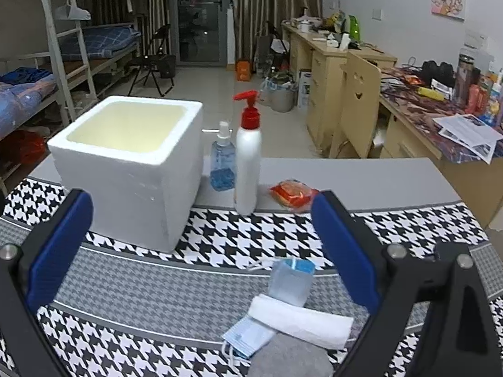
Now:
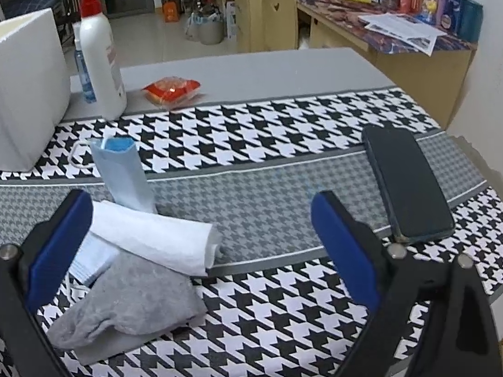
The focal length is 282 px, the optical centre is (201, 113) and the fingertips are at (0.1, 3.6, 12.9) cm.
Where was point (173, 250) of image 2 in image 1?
[325, 335]
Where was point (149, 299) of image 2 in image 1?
[304, 366]
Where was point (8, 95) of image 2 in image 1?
[172, 191]
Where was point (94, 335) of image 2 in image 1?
out of view
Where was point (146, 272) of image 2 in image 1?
[301, 348]
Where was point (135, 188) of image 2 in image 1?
[301, 293]
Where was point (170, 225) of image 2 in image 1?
[325, 318]
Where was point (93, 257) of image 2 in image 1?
[255, 337]
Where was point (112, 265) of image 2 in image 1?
[271, 343]
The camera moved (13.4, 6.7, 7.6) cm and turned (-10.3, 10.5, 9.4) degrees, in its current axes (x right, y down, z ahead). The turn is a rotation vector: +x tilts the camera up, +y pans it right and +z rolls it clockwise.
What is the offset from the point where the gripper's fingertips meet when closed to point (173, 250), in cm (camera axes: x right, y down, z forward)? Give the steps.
Match in image 1: (325, 335)
Lens distortion: too large to triangulate
Depth: about 17.0 cm
Right of the camera: about -1.8 cm
Down from the camera: about 9.1 cm
From the fingertips = (right, down, depth) - fingertips = (-1.8, 9.1, 17.0) - (0.1, 3.6, 12.9) = (-1.9, 5.5, 4.1) cm
Between the fingers? no
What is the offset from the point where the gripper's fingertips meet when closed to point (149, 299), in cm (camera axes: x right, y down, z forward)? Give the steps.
Match in image 1: (304, 366)
Lens distortion: too large to triangulate
Depth: about 15.7 cm
Right of the camera: about -3.4 cm
Down from the camera: about 12.5 cm
From the fingertips = (right, down, depth) - fingertips = (-3.4, 12.5, 15.7) - (0.1, 3.6, 12.9) = (-3.5, 8.9, 2.8) cm
Between the fingers? no
